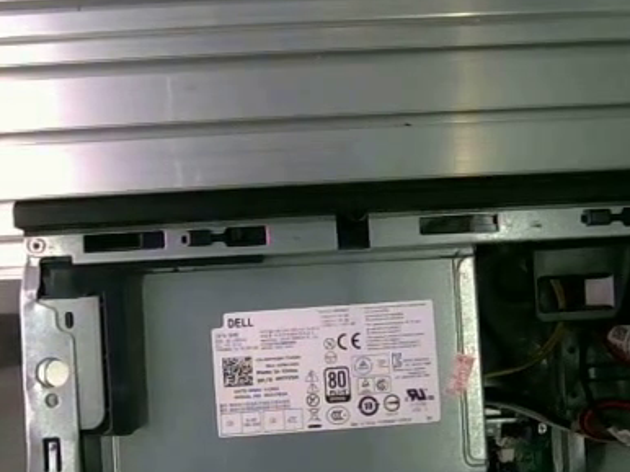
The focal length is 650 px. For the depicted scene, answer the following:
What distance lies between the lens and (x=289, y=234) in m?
0.21

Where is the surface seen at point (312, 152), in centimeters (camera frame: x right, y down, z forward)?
(-0.2, -4.9, 39.3)

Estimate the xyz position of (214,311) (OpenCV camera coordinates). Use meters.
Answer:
(-0.035, 0.026, 0.219)

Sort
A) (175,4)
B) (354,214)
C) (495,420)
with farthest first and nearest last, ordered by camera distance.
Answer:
(175,4), (495,420), (354,214)

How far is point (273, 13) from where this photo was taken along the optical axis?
40.0 cm

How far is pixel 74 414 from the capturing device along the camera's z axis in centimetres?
19.6

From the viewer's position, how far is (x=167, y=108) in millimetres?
384

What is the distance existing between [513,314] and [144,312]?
24.7cm

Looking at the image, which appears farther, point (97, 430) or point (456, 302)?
point (456, 302)

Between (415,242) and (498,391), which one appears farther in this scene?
(498,391)

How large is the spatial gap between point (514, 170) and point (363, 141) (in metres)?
0.09

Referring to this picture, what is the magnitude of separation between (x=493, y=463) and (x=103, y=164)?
0.28 meters

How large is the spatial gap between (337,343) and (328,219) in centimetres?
4.3

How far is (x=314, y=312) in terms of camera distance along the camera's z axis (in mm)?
223

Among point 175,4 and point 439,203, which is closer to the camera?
point 439,203

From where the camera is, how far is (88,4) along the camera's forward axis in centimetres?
38.6

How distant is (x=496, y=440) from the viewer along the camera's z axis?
1.194 ft

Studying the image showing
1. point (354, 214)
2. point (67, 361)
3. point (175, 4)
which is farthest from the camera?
point (175, 4)

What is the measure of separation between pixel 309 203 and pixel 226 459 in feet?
0.30

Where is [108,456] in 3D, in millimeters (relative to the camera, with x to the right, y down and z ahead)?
(-70, 75, 208)

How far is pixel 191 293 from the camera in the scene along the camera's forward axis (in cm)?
21.8

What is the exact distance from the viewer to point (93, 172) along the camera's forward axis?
0.37m

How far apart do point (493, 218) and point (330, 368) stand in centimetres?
7.5
